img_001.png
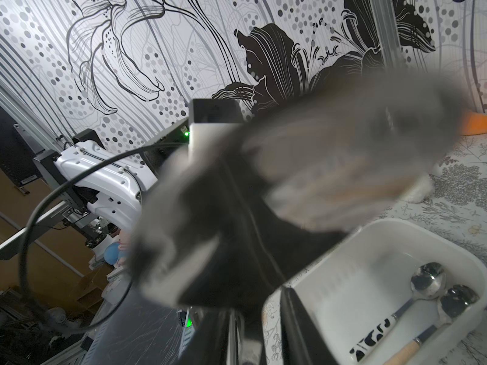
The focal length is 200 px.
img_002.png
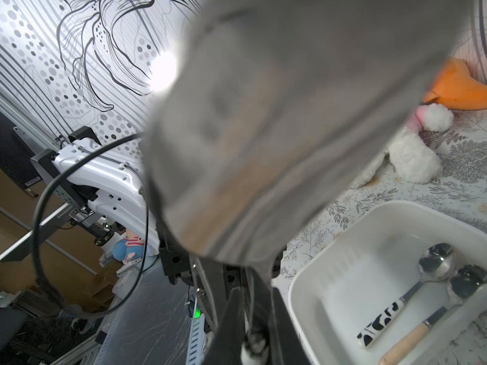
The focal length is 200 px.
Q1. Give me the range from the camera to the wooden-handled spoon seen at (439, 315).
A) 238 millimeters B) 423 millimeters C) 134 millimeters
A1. A

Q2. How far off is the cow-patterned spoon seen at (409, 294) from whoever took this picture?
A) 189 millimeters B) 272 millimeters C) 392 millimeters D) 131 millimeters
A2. B

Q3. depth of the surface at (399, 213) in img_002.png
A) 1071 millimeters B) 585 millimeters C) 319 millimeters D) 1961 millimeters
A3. C

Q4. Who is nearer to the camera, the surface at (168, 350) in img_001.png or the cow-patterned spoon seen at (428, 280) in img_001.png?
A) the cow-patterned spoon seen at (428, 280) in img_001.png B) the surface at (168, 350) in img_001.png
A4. A

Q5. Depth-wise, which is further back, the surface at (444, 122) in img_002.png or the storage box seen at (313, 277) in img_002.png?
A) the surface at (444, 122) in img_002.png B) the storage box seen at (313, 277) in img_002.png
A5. A

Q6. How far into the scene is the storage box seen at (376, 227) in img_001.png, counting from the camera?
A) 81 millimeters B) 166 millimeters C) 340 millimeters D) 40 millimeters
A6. C

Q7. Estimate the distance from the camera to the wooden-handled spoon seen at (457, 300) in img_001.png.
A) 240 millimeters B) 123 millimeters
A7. A

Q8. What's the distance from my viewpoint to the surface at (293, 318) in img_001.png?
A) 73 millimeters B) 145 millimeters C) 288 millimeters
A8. A

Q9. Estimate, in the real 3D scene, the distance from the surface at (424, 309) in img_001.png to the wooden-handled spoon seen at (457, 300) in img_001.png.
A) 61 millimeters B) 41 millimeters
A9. B

